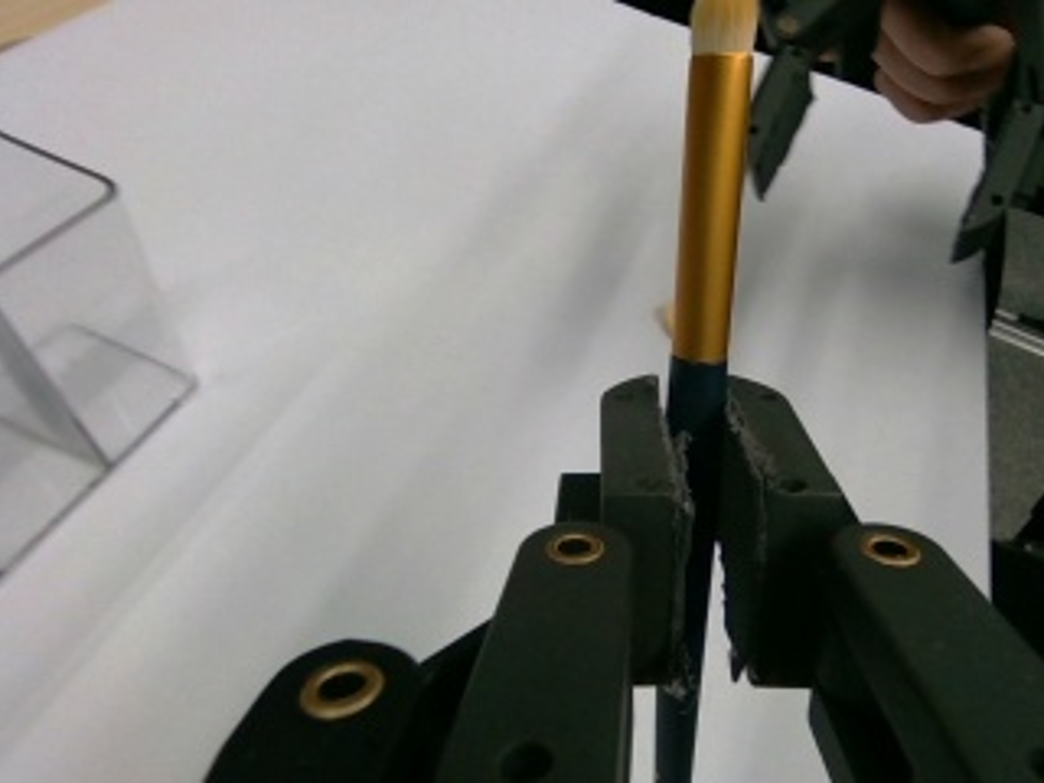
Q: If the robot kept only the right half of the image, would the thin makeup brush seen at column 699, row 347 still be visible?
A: yes
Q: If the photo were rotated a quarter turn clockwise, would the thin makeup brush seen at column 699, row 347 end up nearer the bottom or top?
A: bottom
